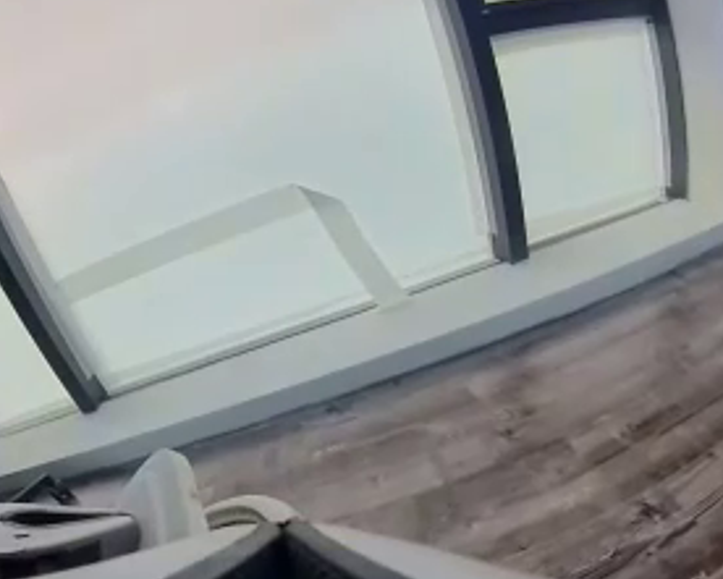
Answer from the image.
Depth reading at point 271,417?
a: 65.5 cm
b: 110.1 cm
b
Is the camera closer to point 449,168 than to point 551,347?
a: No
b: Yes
a
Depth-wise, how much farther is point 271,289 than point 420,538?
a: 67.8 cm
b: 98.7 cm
a
